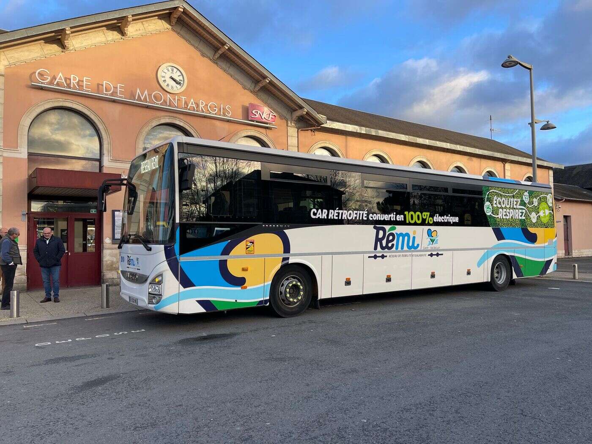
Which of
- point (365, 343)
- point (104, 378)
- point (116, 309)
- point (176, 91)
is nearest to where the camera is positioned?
point (104, 378)

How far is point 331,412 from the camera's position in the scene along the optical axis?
3.86m

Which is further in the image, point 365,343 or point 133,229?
point 133,229

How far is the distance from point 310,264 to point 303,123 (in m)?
10.6

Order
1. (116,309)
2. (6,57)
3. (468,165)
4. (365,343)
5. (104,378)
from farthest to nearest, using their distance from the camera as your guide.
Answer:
(468,165)
(6,57)
(116,309)
(365,343)
(104,378)

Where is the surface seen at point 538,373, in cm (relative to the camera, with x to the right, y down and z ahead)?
(278, 174, 493)

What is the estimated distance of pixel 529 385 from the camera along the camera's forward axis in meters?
4.55

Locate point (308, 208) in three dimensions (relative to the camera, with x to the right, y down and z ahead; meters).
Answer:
(0.25, -0.27, 8.58)

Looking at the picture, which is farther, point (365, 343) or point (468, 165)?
point (468, 165)

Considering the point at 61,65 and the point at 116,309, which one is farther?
the point at 61,65

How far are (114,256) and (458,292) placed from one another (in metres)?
10.3

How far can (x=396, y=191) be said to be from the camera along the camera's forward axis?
995cm

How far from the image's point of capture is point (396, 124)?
2603 centimetres

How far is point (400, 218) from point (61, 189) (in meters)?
9.41

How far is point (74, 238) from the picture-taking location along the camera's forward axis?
521 inches

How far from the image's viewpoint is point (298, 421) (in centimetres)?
369

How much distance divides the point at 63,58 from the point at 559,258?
2924 centimetres

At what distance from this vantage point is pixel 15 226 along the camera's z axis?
12.1m

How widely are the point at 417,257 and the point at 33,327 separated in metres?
8.17

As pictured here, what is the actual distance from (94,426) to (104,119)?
11.8m

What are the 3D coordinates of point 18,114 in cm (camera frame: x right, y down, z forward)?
(-781, -303, 1212)

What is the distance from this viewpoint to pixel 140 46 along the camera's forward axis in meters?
14.3

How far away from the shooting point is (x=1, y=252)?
30.9ft
